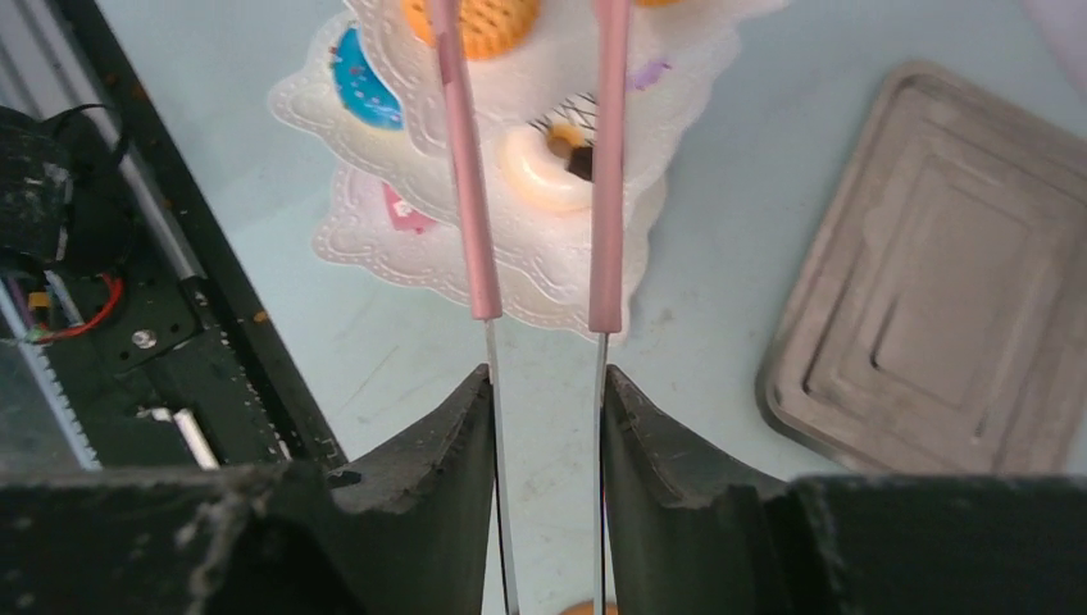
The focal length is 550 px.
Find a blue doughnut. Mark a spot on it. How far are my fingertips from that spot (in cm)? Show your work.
Where the fingertips would meet: pixel (545, 375), depth ≈ 14.9 cm
Blue doughnut: pixel (368, 99), depth ≈ 28.0 cm
Ahead = object depth − fingertip depth = 28.0 − 14.9 = 13.1 cm
Right of the fingertips ≈ -9.1 cm
Down from the fingertips ≈ -12.4 cm
Distance = √(ahead² + right² + down²) = √(13.1² + (-9.1)² + (-12.4)²) = 20.2 cm
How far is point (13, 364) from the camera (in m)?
0.402
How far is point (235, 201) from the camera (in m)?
0.430
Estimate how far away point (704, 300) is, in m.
0.447
